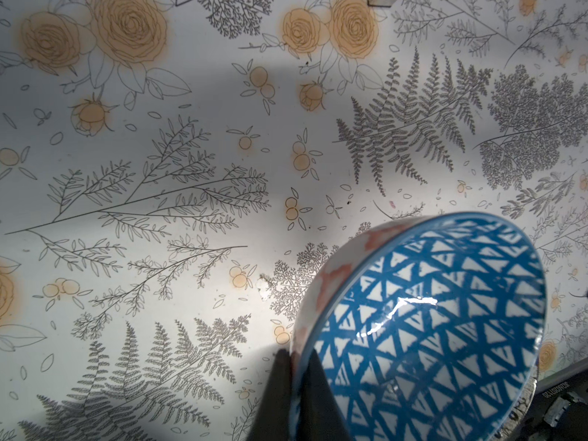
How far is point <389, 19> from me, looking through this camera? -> approx. 18.7 centimeters
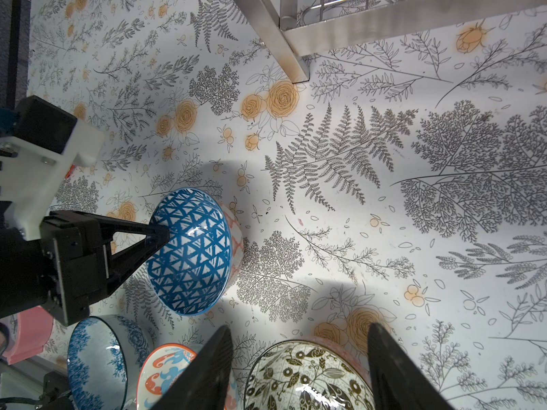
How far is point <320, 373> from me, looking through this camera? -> approx. 21.6 centimeters
